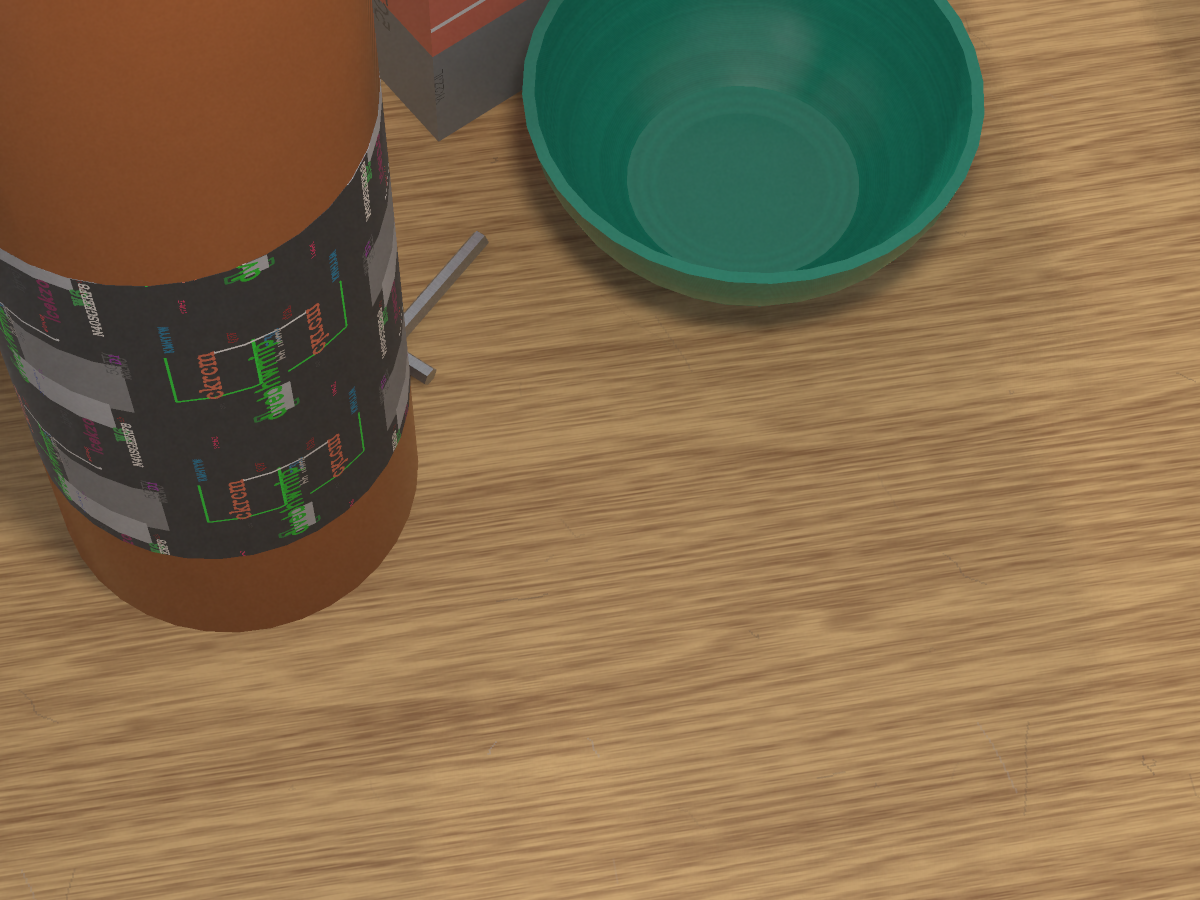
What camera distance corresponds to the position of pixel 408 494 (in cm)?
61.9

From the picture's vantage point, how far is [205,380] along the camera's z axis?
507 mm

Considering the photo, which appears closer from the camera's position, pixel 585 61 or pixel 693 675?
pixel 693 675

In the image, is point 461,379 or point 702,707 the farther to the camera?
point 461,379

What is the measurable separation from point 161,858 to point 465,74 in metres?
0.216

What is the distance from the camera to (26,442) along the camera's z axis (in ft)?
2.081

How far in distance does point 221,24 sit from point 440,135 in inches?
10.26

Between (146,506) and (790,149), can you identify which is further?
(790,149)

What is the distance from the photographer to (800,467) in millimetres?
634

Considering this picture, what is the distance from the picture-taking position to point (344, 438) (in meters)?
0.555

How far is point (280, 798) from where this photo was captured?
59.1 cm

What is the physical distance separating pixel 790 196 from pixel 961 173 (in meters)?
0.059

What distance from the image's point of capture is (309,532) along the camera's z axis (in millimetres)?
578

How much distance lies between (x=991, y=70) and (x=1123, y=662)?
17.5 centimetres

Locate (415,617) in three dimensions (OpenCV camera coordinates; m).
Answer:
(-0.044, 0.040, 0.613)

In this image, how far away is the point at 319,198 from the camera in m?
0.478

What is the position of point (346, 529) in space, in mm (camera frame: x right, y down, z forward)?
(-58, 18, 589)
